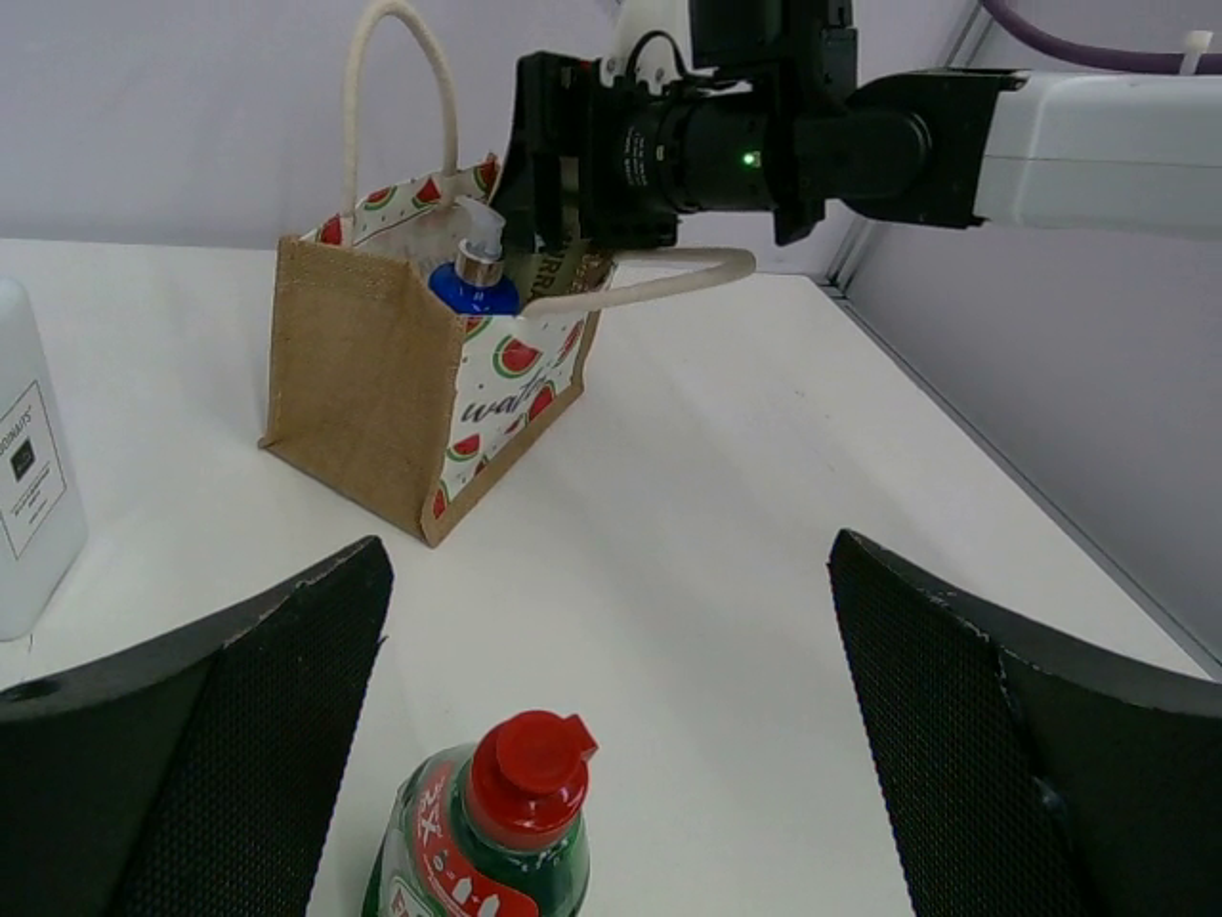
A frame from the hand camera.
**Would a ruler show the red cap as wider than 60 millimeters? Answer in JSON.**
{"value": false}

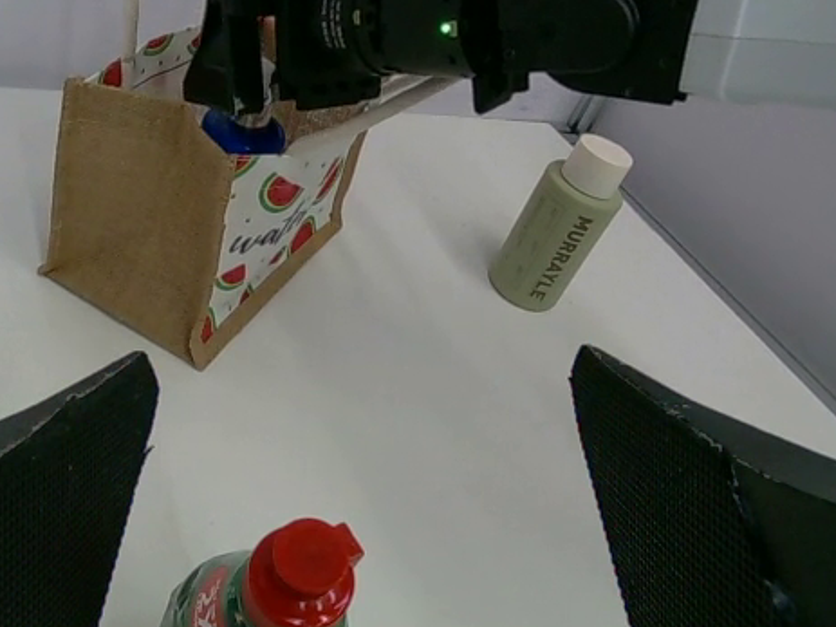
**Would a ruler show the beige-olive bottle as wider than 90 millimeters? Answer in JSON.**
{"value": false}

